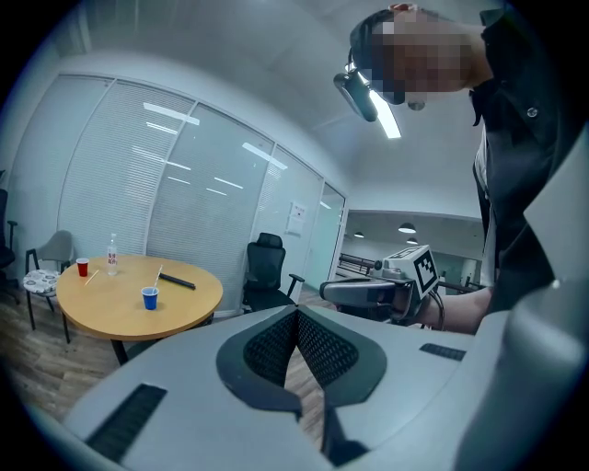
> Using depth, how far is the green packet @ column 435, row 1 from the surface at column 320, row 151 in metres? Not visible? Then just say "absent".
absent
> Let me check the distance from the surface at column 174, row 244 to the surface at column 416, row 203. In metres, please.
3.68 m
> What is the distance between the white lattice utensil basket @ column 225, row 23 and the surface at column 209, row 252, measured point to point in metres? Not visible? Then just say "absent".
absent
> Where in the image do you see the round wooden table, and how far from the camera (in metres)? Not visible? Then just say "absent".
column 193, row 309, 0.51 m
